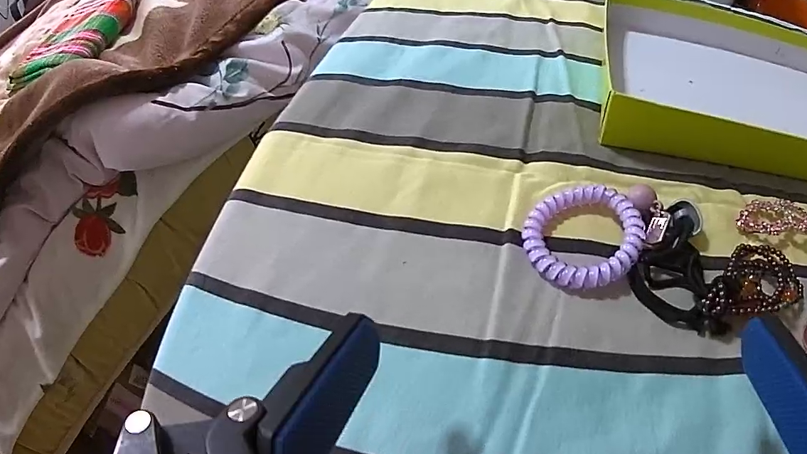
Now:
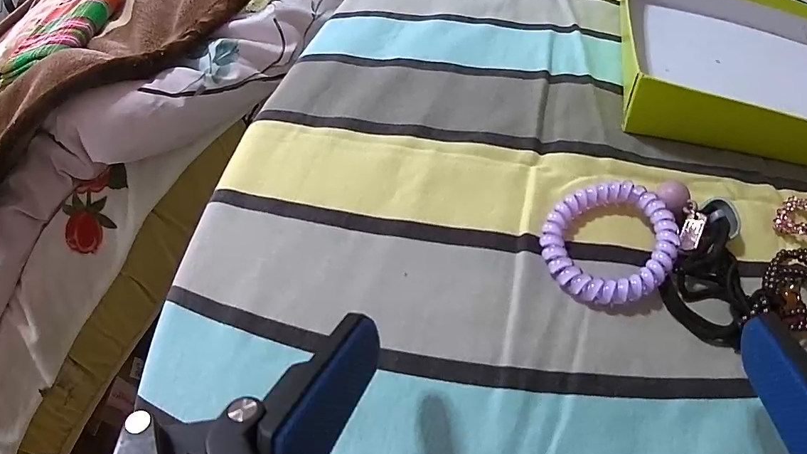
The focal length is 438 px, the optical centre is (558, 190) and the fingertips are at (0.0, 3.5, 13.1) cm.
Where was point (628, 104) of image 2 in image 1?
[603, 120]
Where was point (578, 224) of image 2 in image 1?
[556, 222]
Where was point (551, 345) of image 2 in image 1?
[530, 322]
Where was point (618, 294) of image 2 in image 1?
[589, 279]
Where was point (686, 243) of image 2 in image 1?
[651, 238]
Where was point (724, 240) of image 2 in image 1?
[687, 235]
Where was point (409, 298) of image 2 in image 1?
[408, 282]
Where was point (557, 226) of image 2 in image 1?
[537, 222]
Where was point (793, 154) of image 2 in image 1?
[760, 162]
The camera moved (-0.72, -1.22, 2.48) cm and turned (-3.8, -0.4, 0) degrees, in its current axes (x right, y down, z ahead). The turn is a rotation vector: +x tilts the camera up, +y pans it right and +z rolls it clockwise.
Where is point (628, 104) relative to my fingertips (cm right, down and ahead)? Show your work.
Same point in image 1: (603, 120)
Lens distortion: small
Without the rotation = (603, 120) rotated by (3.8, 0.4, 0) degrees = (607, 90)
Parallax in x = 607 - 628 = -21 px
Pixels from centre = 607 - 558 = 49 px
Depth = (focal length * move right - pixels from centre * move ahead) / parallax = (438 * (-0.72) - 49 * 2.48) / (-21) = (-315.36 - 121.52) / (-21) = -436.88 / (-21) = 20.8 cm
Right of the camera = (x - centre x) * depth / focal length = (628 - 558) * 20.8 / 438 = 3.3 cm
Down from the camera = (y - centre y) * depth / focal length = (104 - 190) * 20.8 / 438 = -4.1 cm
Offset = (right, down, depth) - fingertips = (3.3, -4.1, 20.8) - (0.0, 3.5, 13.1) = (3.3, -7.6, 7.7) cm
Is that point where the fingertips would close? no
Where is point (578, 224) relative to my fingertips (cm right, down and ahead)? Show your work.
Same point in image 1: (556, 222)
Lens distortion: small
Without the rotation = (556, 222) rotated by (3.8, 0.4, 0) degrees = (559, 193)
Parallax in y = 193 - 224 = -31 px
Pixels from centre = 193 - 190 = 3 px
Depth = (focal length * move down - pixels from centre * move ahead) / parallax = (438 * (-1.22) - 3 * 2.48) / (-31) = (-534.36 - 7.44) / (-31) = -541.8 / (-31) = 17.5 cm
Right of the camera = (x - centre x) * depth / focal length = (578 - 558) * 17.5 / 438 = 0.8 cm
Down from the camera = (y - centre y) * depth / focal length = (224 - 190) * 17.5 / 438 = 1.4 cm
Offset = (right, down, depth) - fingertips = (0.8, 1.4, 17.5) - (0.0, 3.5, 13.1) = (0.8, -2.1, 4.4) cm
Is that point where the fingertips would close? no
